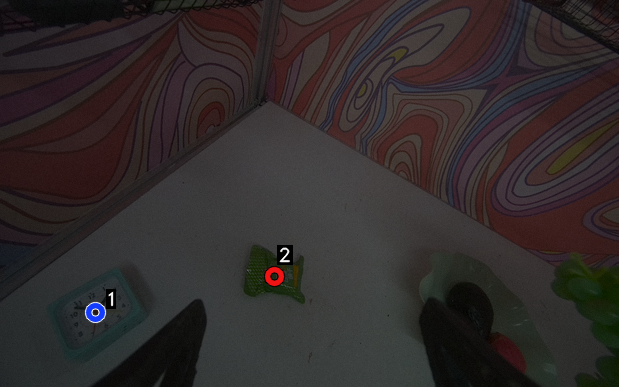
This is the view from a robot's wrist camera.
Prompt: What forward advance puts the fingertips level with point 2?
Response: 165 millimetres

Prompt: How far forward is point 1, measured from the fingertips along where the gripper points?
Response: 86 millimetres

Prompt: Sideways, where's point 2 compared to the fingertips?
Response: left 49 millimetres

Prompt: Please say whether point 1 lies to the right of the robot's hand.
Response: no

